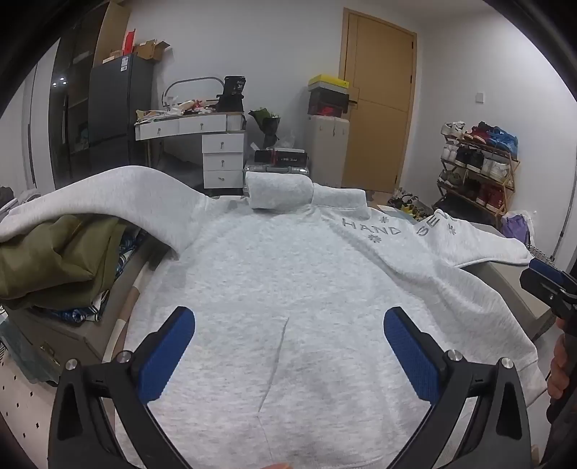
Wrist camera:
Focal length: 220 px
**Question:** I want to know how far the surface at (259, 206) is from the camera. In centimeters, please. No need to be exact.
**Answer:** approximately 52 centimeters

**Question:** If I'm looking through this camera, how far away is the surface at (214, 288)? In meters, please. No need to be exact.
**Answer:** approximately 0.30 meters

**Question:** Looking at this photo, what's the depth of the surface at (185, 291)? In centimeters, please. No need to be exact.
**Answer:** approximately 28 centimeters

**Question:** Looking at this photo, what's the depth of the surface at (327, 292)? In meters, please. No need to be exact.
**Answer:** approximately 0.32 meters

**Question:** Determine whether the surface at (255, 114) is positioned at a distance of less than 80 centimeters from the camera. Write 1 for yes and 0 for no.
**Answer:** 0

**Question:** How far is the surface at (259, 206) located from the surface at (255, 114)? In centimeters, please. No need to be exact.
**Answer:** approximately 161 centimeters

